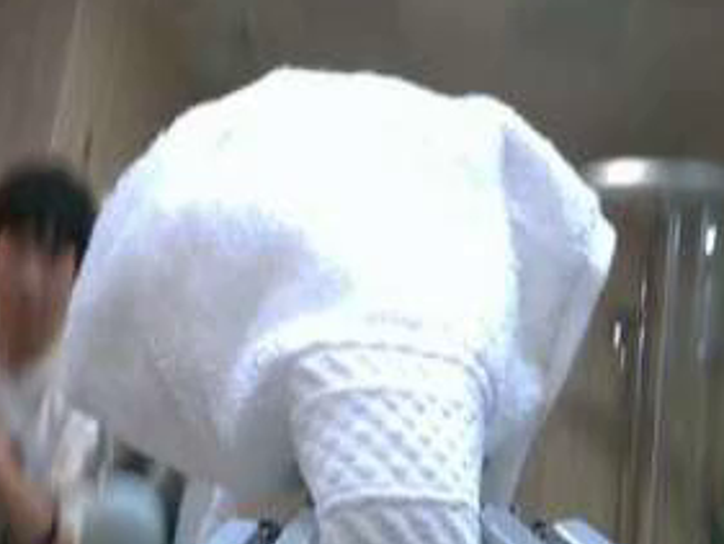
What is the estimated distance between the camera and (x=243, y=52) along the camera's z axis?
254.3cm

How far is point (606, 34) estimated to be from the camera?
2.171 metres

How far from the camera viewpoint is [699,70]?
2.245 metres

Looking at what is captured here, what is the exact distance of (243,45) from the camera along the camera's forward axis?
249.7 cm

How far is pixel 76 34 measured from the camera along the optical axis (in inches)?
77.17

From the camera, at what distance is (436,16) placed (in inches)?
87.22

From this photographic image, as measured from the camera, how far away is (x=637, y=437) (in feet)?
8.529

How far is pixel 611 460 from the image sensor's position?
259.6 centimetres

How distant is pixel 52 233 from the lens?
1527 millimetres
